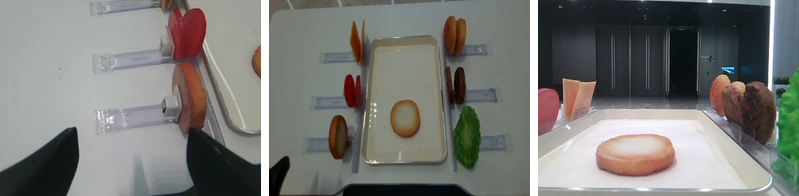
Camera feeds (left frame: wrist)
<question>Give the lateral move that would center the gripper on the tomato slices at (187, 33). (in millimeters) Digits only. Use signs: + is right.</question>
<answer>+91</answer>
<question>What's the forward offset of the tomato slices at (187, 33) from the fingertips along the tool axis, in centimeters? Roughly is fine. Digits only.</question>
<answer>22</answer>
